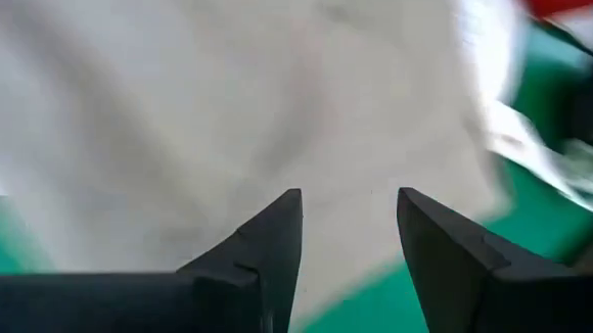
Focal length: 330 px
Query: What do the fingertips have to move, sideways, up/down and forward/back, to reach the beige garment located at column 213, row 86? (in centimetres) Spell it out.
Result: seven centimetres to the left, two centimetres up and nine centimetres forward
